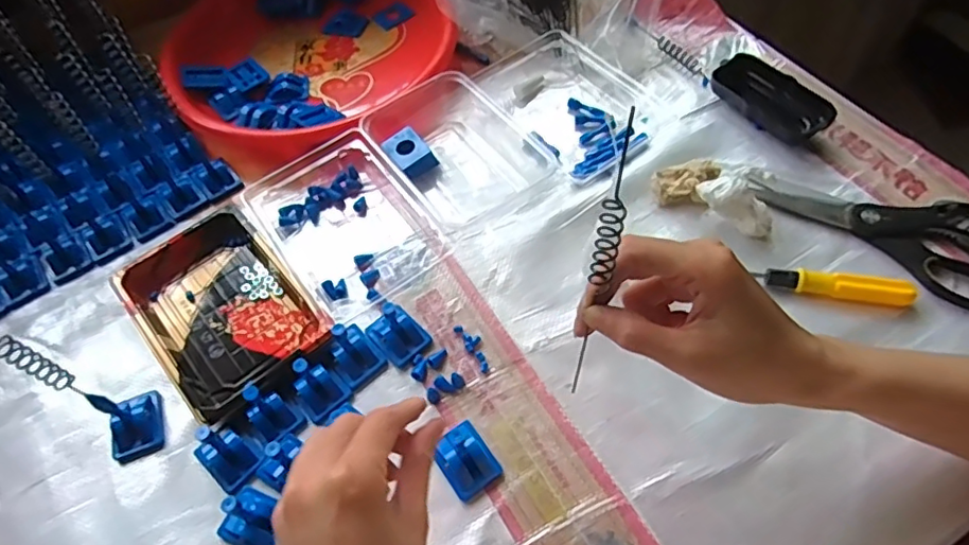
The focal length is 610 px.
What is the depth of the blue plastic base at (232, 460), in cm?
40.3
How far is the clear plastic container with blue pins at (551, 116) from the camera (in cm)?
57.8
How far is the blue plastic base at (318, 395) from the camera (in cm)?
42.1
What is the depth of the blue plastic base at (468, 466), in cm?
39.9
